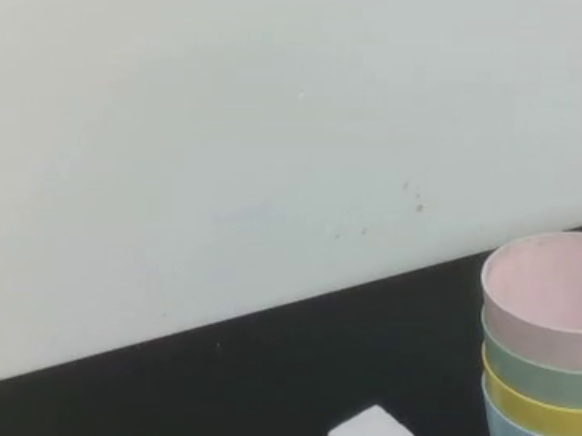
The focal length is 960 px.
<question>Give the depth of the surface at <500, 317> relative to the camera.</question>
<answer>I'd estimate 396mm.</answer>
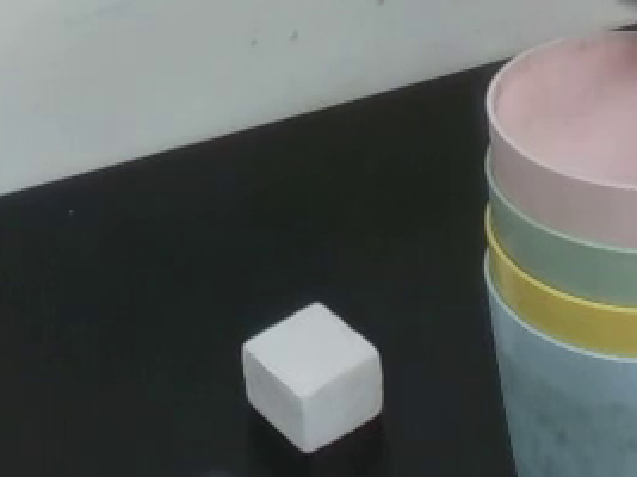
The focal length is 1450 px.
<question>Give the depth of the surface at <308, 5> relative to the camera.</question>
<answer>I'd estimate 650mm.</answer>
